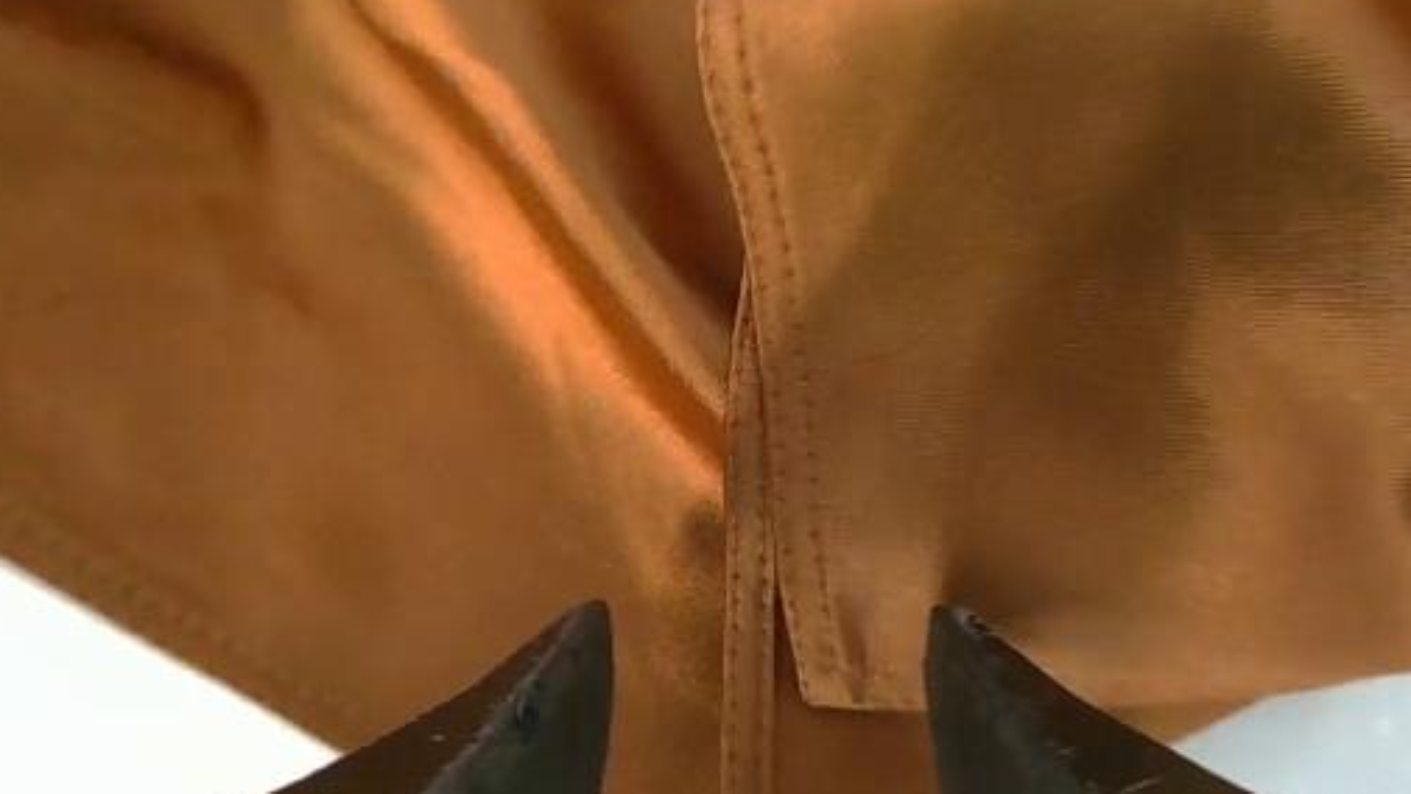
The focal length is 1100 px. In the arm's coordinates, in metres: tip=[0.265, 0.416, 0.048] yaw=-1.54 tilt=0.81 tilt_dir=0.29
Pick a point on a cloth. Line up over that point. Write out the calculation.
Cloth: at (778, 241)
Where the gripper would land: (789, 614)
Error right in the picture ≈ 0.003 m
Error up in the picture ≈ 0.052 m
Picture right, in the arm's axes = (cos(yaw), sin(yaw)) = (cos(-1.54), sin(-1.54)) = (0.031, -1.000)
Picture up, in the arm's axes = (-sin(yaw), cos(yaw)) = (1.000, 0.031)
Move = error right · picture right + error up · picture up = 0.003 · (0.031, -1.000) + 0.052 · (1.000, 0.031) = (0.052, -0.001) m
Target = tip + move = (0.265, 0.416) + (0.052, -0.001) = (0.317, 0.415) m
Length of the move = √(0.052² + (-0.001)²) = 0.052 m
Lined up before moving (within 0.02 m)? 0.052 ≥ 0.02, so no
